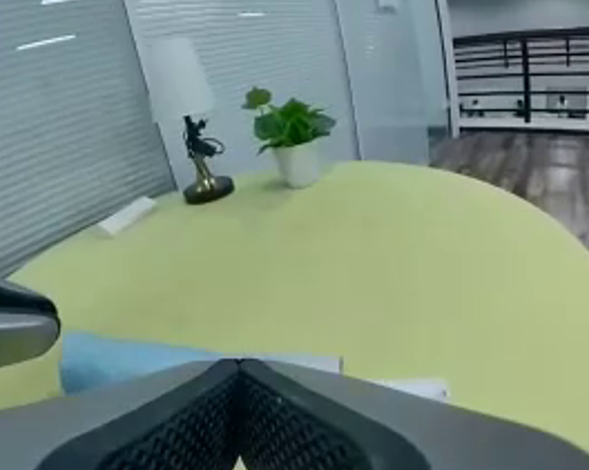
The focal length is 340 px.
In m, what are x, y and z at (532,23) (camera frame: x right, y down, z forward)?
(2.630, -2.122, 2.868)

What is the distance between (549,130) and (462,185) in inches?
135.59

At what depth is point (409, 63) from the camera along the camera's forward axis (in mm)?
2244

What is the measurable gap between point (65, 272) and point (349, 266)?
528 millimetres

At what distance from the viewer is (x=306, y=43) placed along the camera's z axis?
4.421ft

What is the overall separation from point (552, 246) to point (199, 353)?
0.432m

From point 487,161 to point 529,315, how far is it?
9.214ft

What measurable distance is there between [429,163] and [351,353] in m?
2.823

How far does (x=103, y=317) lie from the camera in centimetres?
43.0

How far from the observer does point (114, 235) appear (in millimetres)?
699

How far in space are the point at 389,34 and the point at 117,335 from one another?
2273 millimetres

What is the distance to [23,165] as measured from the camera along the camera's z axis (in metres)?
0.645

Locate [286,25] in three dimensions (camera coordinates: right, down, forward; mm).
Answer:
(-11, -859, 1229)

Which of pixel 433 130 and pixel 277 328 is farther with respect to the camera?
pixel 433 130

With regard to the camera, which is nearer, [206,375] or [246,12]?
[206,375]

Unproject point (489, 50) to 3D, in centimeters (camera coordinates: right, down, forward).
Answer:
(217.8, -190.1, 312.8)

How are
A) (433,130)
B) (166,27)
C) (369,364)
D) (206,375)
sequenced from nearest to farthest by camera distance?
(206,375) → (369,364) → (166,27) → (433,130)

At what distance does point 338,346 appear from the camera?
1.111 ft

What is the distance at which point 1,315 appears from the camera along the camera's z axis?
14.7 centimetres

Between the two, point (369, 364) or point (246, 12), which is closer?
point (369, 364)

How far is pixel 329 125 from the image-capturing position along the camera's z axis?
728 millimetres

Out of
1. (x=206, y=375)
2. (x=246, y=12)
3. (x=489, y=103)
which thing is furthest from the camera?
(x=489, y=103)

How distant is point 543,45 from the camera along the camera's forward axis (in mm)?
2798
